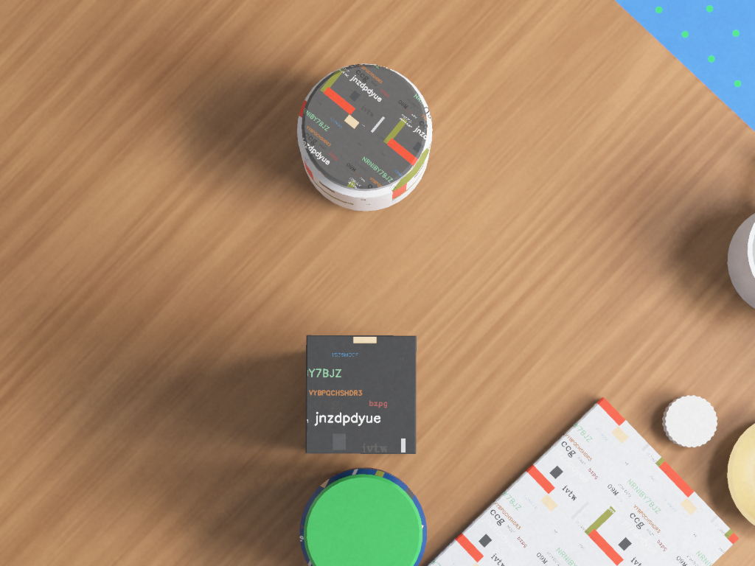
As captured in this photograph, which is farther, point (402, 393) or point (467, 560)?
point (467, 560)

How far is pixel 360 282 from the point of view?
148.7 centimetres

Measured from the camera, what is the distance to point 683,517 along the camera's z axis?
146.4 cm

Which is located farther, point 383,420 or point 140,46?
point 140,46

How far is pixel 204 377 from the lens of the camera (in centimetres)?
148.3

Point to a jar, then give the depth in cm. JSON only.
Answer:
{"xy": [364, 136], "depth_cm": 138.6}

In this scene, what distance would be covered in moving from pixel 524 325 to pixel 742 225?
0.526 feet

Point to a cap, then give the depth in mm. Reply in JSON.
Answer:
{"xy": [689, 421], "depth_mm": 1464}

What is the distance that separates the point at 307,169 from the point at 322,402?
200 millimetres

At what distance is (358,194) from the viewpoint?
140.2 centimetres

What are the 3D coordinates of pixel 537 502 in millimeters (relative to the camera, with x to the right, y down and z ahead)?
(106, 146, 1465)

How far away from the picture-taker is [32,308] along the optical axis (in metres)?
1.486

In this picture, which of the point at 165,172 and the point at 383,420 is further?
the point at 165,172

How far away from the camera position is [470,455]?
4.853 feet

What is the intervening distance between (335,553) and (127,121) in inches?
13.23

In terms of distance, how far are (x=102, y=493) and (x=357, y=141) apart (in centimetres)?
30.1

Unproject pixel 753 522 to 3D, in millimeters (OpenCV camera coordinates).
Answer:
(248, 158, 1453)

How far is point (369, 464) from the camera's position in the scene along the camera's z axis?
147.9cm

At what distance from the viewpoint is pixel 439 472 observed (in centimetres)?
147.8
